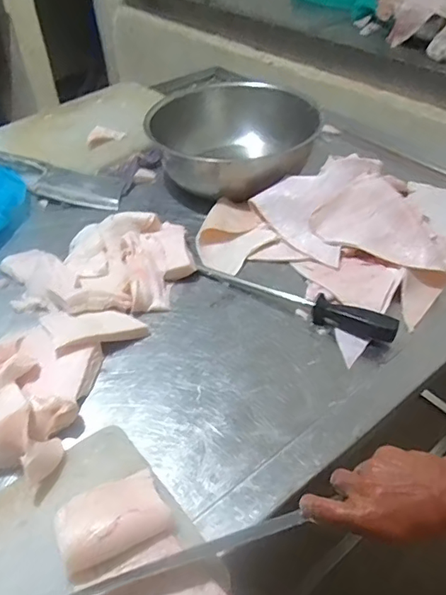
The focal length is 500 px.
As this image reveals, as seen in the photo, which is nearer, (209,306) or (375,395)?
(375,395)

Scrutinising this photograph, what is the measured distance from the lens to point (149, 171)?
104.4 centimetres

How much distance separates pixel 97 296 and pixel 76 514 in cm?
32.5

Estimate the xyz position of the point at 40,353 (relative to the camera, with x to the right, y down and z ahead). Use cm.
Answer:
(-24.0, 7.4, 65.4)

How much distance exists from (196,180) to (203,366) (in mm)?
405

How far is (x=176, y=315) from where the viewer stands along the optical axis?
75.0cm

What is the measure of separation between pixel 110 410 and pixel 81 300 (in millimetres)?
172

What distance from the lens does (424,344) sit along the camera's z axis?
703mm

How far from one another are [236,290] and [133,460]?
13.03 inches

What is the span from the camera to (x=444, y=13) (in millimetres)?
1447

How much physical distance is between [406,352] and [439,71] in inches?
43.72

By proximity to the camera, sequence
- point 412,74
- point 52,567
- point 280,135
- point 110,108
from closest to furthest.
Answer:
point 52,567, point 280,135, point 110,108, point 412,74

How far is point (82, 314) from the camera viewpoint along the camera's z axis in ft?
2.283

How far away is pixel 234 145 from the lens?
3.633ft

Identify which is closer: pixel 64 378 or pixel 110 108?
pixel 64 378

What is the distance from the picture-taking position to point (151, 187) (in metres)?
1.012

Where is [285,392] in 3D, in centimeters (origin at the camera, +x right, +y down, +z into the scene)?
(8.1, 12.3, 63.8)

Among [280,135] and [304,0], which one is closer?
[280,135]

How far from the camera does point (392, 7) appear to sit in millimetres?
1572

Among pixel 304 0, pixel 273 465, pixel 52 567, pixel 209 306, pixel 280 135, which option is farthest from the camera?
pixel 304 0

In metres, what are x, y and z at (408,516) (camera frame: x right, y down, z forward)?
(0.156, 0.185, 0.412)

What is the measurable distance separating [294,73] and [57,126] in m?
0.957

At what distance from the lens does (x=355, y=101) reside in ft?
5.453
